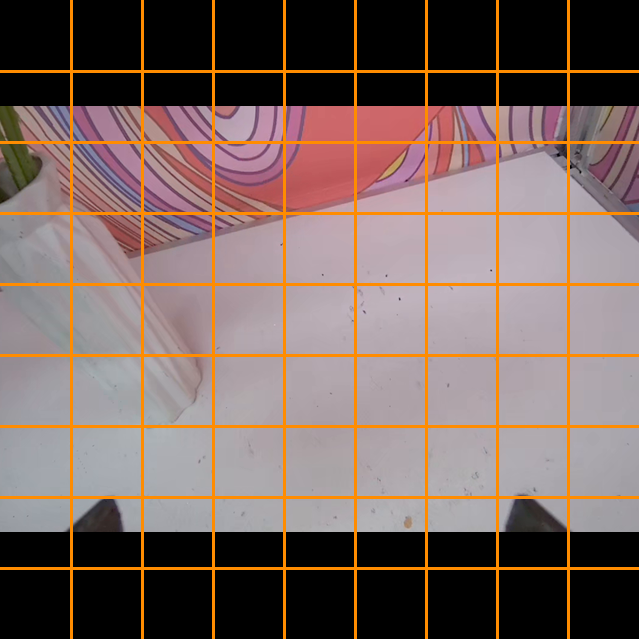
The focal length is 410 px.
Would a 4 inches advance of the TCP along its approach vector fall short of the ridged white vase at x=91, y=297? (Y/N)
Y.
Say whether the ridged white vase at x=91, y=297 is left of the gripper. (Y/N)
Y.
